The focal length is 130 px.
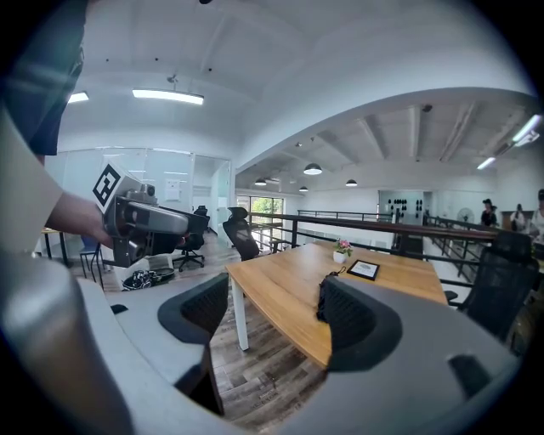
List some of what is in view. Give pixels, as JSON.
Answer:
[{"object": "umbrella", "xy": [322, 296]}]

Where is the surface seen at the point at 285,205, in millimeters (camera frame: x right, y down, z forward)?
(608, -564, 7042)

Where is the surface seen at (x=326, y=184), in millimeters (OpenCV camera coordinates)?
(2814, -1639, 6500)

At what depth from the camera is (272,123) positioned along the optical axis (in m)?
2.072

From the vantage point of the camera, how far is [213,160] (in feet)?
10.154

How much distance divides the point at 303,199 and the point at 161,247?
25.321 feet

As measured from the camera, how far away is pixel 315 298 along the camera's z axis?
0.427m

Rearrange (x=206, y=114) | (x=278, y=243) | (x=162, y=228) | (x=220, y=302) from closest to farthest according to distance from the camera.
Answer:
1. (x=220, y=302)
2. (x=162, y=228)
3. (x=278, y=243)
4. (x=206, y=114)

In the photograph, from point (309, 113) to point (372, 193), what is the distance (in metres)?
5.370

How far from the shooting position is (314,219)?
59.50 inches

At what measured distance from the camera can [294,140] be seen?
1.828 m

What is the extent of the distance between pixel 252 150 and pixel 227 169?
3.355ft

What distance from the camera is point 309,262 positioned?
75.9 centimetres

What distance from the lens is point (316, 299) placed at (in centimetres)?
42.2

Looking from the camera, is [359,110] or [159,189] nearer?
[359,110]

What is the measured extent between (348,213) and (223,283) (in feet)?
22.327

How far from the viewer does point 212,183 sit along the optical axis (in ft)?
13.570

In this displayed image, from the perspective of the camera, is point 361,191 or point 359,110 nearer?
point 359,110
